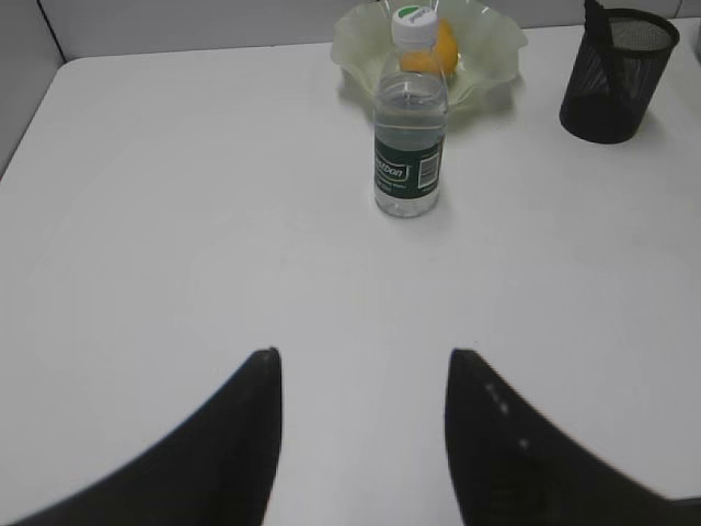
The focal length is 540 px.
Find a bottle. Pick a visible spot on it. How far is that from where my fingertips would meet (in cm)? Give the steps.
Where the fingertips would meet: at (362, 403), depth: about 12.0 cm
Bottle: at (412, 92), depth: about 40.0 cm
Forward = object depth - fingertip depth = 40.0 - 12.0 = 28.0 cm
Right of the fingertips: about 4.3 cm
Down from the fingertips: about -14.8 cm
Distance = sqrt(forward^2 + right^2 + down^2) = sqrt(28.0^2 + 4.3^2 + (-14.8)^2) = 32.0 cm
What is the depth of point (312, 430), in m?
0.35
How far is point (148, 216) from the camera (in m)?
0.49
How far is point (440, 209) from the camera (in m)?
0.49
